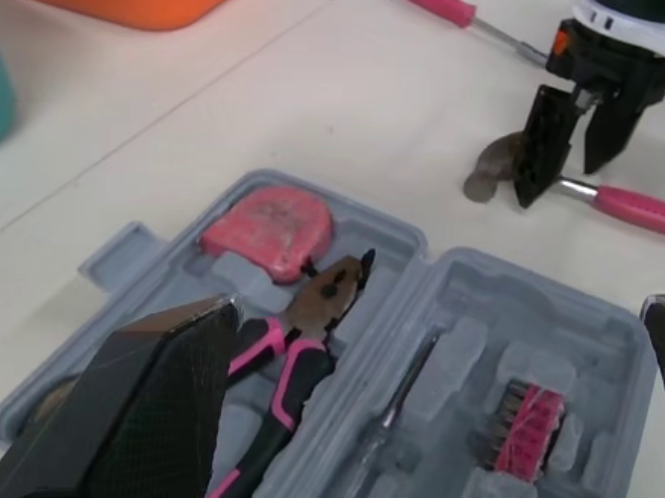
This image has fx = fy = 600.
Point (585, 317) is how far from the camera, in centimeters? 29.3 centimeters.
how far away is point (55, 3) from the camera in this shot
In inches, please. 20.6 inches.
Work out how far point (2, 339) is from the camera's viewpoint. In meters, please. 0.306 meters.
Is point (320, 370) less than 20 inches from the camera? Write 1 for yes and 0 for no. 1
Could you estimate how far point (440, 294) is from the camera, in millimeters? 304 millimeters.
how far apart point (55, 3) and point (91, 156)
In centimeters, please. 19.8 centimeters.
